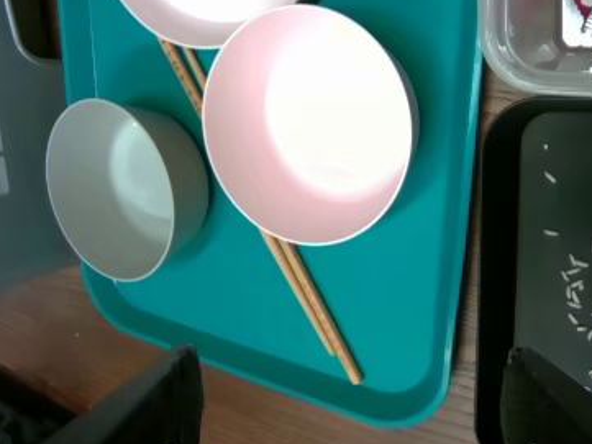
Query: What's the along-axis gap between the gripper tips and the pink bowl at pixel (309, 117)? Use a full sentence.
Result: The along-axis distance from the fingertips to the pink bowl at pixel (309, 117) works out to 220 millimeters.
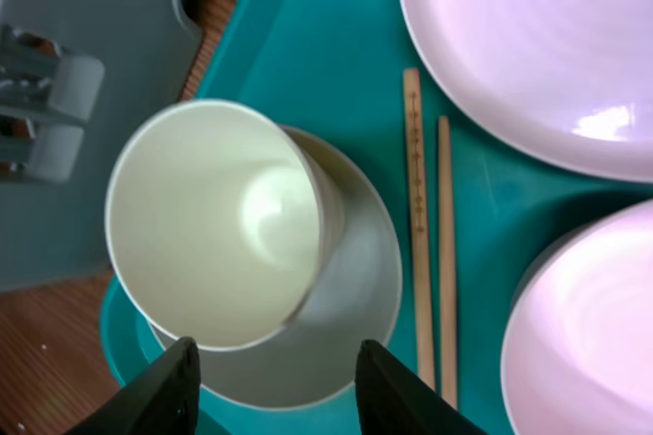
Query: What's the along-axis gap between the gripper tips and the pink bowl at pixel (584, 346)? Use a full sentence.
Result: The along-axis distance from the fingertips to the pink bowl at pixel (584, 346) works out to 52 millimeters.
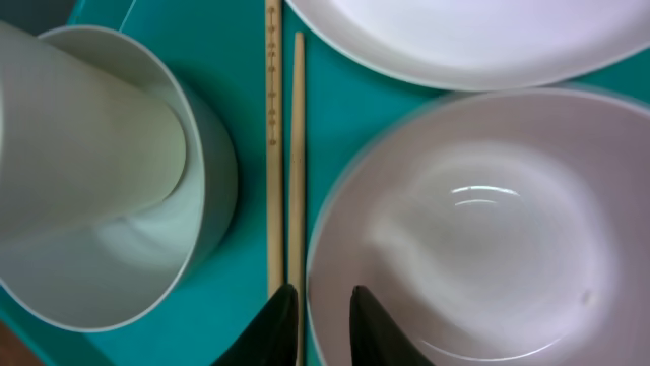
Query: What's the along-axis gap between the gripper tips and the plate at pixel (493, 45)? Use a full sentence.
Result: The along-axis distance from the fingertips to the plate at pixel (493, 45) works out to 65 millimeters.
